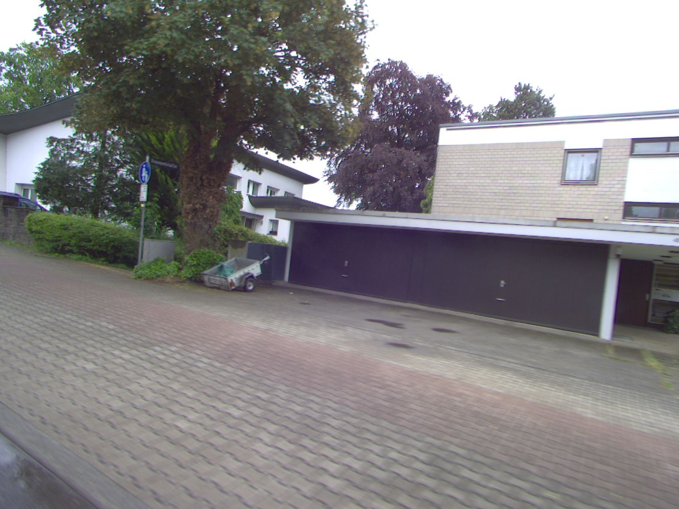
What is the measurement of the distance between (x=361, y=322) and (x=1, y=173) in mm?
28633

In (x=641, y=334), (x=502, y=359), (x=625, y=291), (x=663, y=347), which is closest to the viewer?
(x=502, y=359)

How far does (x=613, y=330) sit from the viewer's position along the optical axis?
37.4 feet

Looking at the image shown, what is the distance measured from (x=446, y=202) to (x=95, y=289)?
13515 mm

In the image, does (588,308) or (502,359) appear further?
(588,308)

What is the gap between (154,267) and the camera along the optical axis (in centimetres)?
1182

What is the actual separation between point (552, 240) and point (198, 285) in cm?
952

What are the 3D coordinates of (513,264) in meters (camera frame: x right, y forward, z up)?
(4.71, 11.02, -0.25)

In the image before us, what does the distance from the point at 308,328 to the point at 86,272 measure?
7.50m

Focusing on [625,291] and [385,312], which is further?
[625,291]

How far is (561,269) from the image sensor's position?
10.4 meters

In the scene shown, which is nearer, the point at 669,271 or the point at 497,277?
the point at 497,277

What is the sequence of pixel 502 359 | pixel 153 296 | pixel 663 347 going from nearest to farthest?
1. pixel 502 359
2. pixel 153 296
3. pixel 663 347

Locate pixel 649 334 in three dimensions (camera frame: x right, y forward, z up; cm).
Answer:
(912, 1170, -226)

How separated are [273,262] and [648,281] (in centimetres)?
1297

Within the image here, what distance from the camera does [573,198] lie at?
49.8 ft

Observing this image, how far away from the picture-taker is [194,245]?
12.2 metres

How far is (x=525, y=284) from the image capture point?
10808 millimetres

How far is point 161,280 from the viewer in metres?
11.5

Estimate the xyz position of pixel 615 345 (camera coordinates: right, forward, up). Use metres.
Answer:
(6.38, 9.25, -2.02)

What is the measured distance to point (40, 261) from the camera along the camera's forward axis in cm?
1256

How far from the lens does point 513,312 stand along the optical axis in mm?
10951

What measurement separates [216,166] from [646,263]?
1457cm
